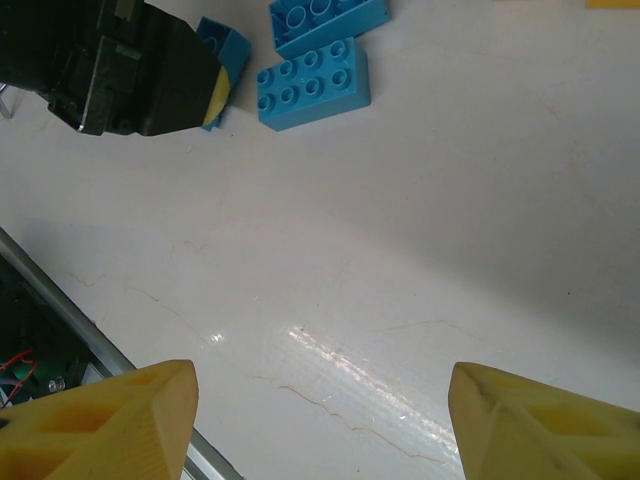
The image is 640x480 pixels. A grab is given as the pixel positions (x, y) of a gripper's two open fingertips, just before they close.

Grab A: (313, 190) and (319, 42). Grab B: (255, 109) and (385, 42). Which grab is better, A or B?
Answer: B

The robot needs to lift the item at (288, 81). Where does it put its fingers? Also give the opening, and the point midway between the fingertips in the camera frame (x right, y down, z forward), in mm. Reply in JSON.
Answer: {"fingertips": [[255, 99], [389, 83]], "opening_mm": 90, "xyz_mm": [-1, -86, 229]}

